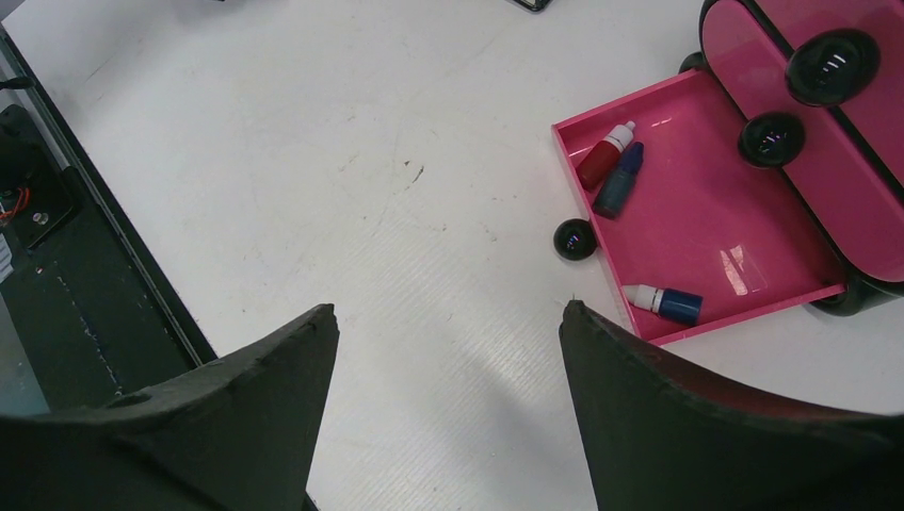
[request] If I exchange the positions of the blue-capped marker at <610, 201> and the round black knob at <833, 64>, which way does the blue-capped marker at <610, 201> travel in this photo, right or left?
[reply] right
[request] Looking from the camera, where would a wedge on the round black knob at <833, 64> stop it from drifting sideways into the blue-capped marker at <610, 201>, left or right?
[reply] left
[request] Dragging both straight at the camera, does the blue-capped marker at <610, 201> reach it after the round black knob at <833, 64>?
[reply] yes
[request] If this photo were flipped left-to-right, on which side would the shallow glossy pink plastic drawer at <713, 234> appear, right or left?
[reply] left
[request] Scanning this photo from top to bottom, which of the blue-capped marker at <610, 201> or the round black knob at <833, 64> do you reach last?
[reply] the blue-capped marker
